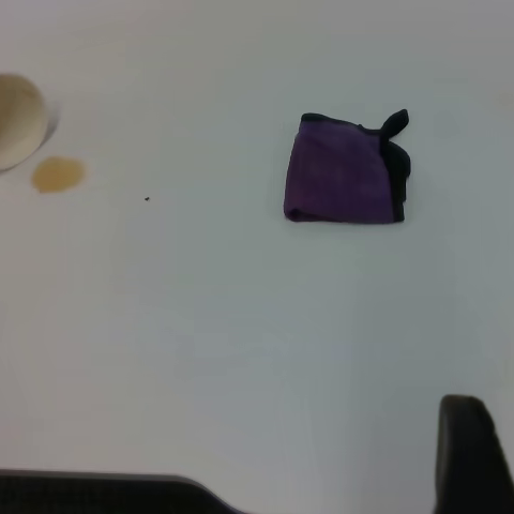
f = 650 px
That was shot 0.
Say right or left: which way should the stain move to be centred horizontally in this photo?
Right.

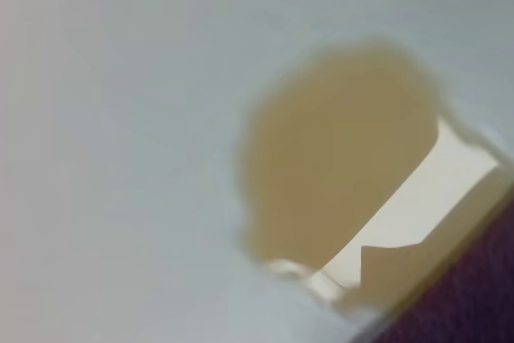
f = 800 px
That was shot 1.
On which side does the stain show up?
Right.

